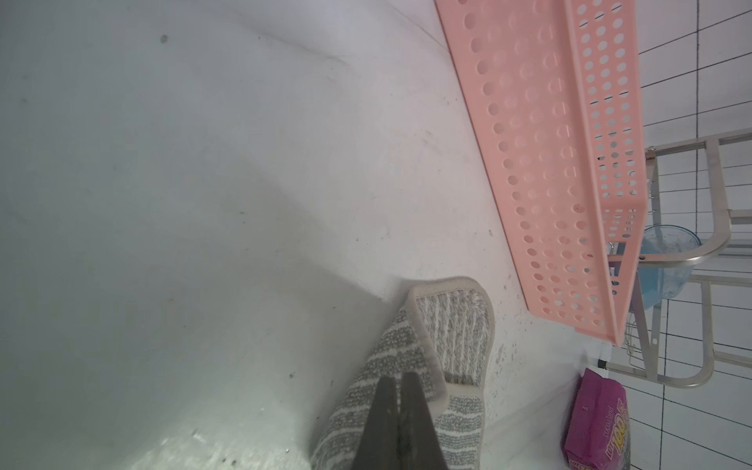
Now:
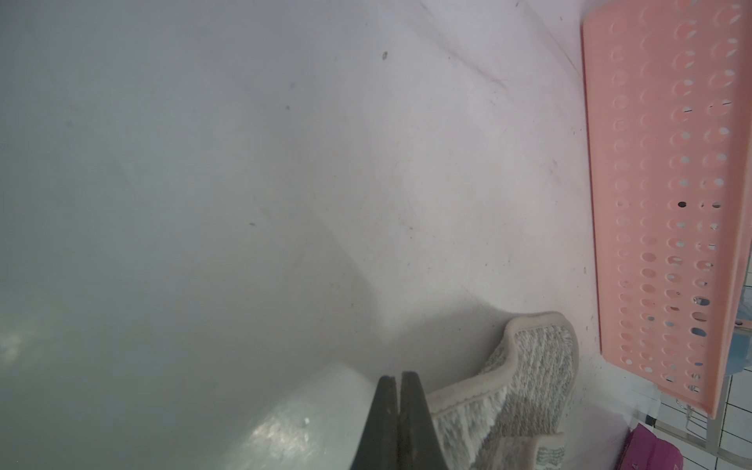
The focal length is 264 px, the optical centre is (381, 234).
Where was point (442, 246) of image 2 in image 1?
[293, 228]
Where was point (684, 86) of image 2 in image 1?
[521, 43]
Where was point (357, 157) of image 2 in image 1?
[145, 147]
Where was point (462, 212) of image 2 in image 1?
[313, 192]
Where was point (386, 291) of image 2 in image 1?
[222, 283]
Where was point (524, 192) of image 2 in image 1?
[395, 165]
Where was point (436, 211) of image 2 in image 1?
[275, 193]
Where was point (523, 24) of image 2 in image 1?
[357, 1]
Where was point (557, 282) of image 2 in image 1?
[459, 248]
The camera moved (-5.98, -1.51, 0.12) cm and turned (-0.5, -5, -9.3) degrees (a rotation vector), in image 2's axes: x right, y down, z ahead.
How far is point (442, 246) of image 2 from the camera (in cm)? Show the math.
Match in image 1: (293, 228)
Lens distortion: small
Corrected for the turn = (293, 228) rotated by (0.5, 5, 9.3) degrees = (320, 214)
Disparity in x = 320 − 442 = -122 px
Pixels from centre = 320 − 381 = -61 px
Depth = (focal length × move right − pixels from centre × move ahead) / disparity = (264 × (-5.98) − (-61) × 0.12) / (-122) = (-1578.72 − (-7.32)) / (-122) = -1571.4 / (-122) = 12.9 cm
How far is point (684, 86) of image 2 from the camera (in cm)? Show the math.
Match in image 1: (521, 43)
Lens distortion: small, but non-square pixels can throw off triangulation
Depth ≈ 15.6 cm
